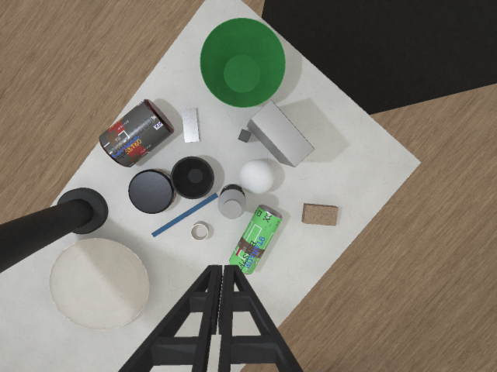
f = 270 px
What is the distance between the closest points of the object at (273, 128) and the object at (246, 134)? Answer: ~0.5 cm.
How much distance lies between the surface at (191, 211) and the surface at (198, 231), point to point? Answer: ~4.4 cm.
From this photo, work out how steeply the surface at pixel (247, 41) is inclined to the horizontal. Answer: ~59 deg.
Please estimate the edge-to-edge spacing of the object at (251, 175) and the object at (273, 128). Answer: ~1.9 cm.
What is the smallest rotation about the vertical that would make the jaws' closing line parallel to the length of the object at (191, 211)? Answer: ~32 deg.
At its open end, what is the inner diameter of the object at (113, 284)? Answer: ~19.1 cm.
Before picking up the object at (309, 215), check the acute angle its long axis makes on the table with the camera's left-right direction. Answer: ~5 deg.
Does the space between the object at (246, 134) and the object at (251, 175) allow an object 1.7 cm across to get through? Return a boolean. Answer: True
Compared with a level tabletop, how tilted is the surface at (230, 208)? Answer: ~0 deg.
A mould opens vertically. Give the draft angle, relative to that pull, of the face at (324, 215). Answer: ~90 deg.
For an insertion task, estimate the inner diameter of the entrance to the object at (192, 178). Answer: ~7.3 cm.
